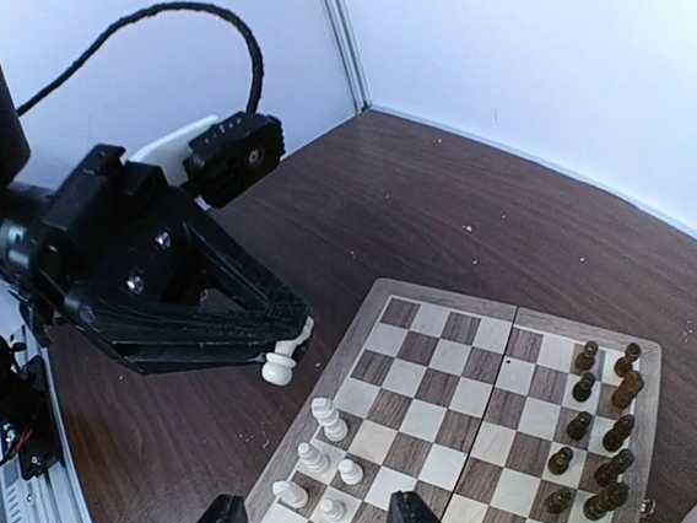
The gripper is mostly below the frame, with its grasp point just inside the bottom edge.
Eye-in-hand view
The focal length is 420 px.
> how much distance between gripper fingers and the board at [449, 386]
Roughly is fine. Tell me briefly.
Approximately 252 millimetres.
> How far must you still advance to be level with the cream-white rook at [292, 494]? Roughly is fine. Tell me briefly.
126 millimetres from the fingertips.
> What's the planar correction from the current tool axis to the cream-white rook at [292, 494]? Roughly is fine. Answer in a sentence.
The gripper should go 15 millimetres to the left and 150 millimetres down.
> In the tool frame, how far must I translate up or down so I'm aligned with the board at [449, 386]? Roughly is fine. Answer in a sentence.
The TCP, moving up or down in gripper coordinates to center on the board at [449, 386], needs to go 110 millimetres down.
